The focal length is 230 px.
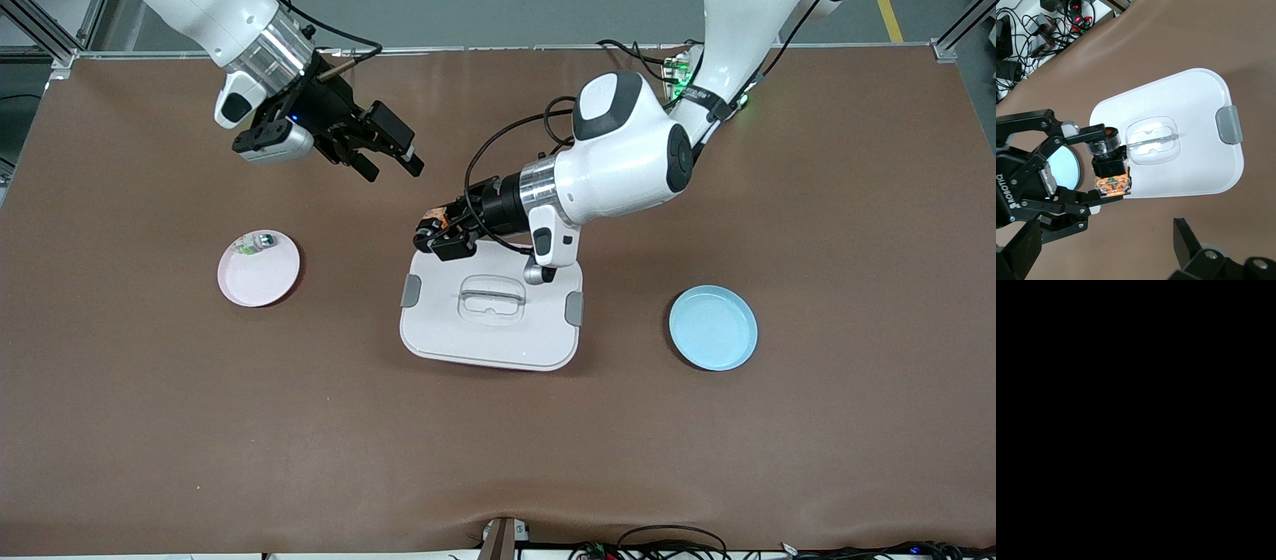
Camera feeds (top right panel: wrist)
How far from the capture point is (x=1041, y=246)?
146 millimetres

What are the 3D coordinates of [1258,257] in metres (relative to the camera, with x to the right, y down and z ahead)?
(0.281, 0.269, 0.531)

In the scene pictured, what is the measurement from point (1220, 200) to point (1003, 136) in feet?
1.688

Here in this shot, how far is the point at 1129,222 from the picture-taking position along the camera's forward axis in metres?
0.707

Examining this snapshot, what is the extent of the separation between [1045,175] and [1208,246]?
19.98 inches

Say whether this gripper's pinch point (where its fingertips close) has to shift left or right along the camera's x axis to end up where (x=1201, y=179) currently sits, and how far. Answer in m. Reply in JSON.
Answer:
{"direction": "right", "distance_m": 0.142}

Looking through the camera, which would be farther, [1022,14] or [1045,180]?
[1022,14]

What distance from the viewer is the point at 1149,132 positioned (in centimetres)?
48.2

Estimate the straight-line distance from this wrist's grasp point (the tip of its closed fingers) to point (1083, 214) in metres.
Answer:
0.078

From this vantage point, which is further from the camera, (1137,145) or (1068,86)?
(1068,86)

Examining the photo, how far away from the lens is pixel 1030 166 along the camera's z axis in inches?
8.12

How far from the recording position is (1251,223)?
0.534 m

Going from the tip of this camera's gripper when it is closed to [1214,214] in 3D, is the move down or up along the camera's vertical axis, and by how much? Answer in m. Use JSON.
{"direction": "down", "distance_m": 0.124}

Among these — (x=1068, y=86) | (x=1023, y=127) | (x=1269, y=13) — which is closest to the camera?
(x=1023, y=127)

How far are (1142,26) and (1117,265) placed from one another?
750mm

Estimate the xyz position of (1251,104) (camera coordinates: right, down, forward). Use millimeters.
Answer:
(256, -80, 516)

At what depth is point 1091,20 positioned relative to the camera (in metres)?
0.748

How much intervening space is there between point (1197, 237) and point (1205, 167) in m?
0.274

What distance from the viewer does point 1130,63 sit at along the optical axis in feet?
2.180

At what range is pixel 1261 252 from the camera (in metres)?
0.528

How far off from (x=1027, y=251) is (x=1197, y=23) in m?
0.597

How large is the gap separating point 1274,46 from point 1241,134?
23.3cm

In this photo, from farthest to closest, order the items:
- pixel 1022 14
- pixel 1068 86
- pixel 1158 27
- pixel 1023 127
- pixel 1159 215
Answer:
pixel 1022 14, pixel 1068 86, pixel 1159 215, pixel 1158 27, pixel 1023 127

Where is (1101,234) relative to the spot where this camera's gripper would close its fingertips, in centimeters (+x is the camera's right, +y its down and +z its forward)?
(-9.9, 26.7, 60.8)

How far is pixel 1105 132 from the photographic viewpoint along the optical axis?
212 mm

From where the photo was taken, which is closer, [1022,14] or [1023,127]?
[1023,127]

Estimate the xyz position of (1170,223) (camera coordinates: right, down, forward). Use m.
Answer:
(0.097, 0.234, 0.636)
